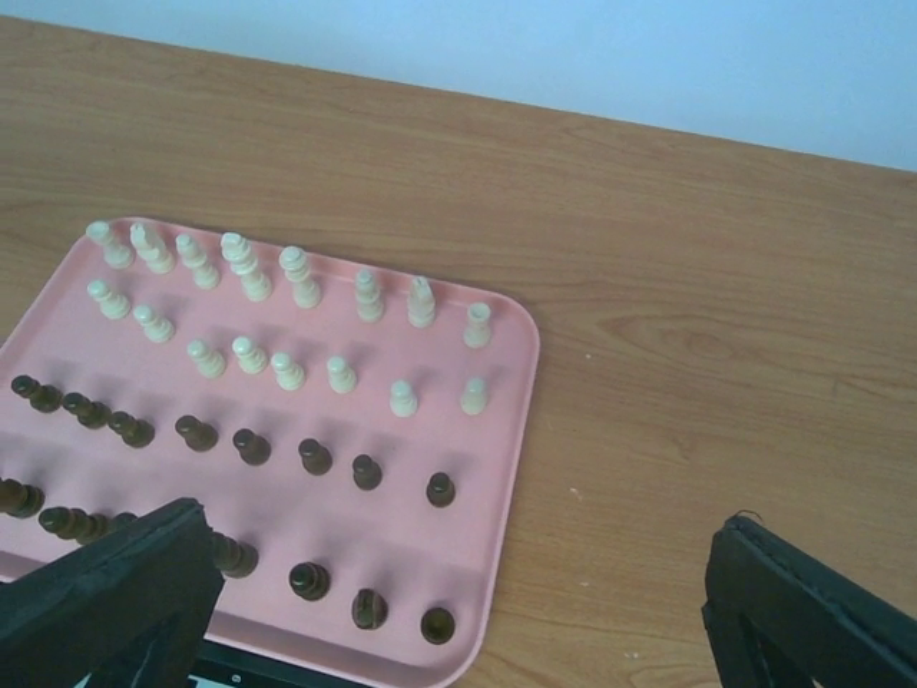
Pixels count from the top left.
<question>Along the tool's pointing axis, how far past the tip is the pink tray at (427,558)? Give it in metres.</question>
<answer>0.141</answer>
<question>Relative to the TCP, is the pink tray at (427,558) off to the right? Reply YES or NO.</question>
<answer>NO</answer>
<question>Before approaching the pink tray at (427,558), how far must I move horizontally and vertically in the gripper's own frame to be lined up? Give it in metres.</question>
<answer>0.020 left; 0.153 down</answer>
